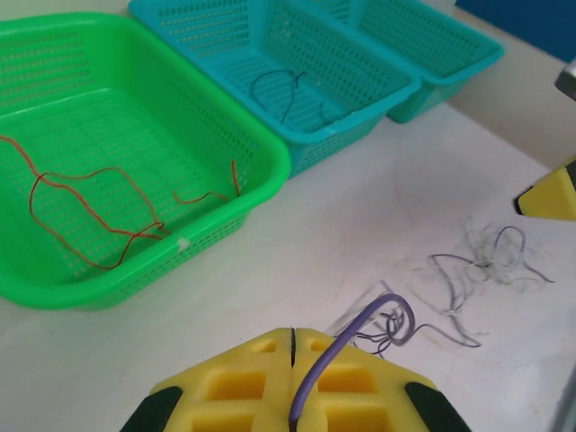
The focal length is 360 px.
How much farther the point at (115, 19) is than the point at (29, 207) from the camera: 9.4 cm.
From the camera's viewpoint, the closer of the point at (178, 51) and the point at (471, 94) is the point at (178, 51).
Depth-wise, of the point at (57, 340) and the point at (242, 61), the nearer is the point at (57, 340).
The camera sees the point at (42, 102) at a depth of 45.4 cm.
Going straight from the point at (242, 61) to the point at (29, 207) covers 41.2 cm.
